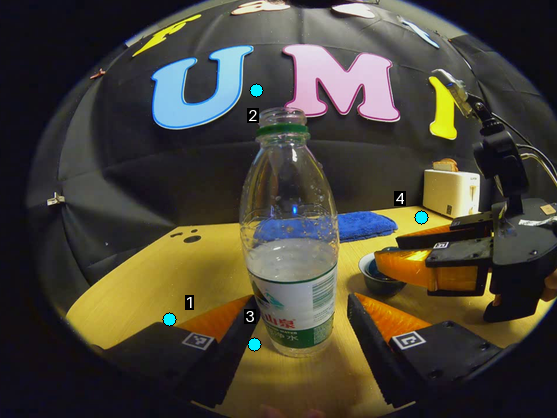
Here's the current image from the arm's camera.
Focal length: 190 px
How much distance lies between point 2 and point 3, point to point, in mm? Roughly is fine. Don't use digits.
Six hundred one millimetres.
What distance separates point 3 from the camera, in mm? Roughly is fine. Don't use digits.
One hundred eighty-one millimetres.
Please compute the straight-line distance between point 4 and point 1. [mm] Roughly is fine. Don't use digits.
Seven hundred twenty-six millimetres.
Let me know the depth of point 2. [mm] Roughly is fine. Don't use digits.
Three hundred ninety-seven millimetres.
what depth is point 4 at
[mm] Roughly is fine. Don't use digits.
Four hundred seventy-seven millimetres.
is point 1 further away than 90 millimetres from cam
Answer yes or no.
Yes.
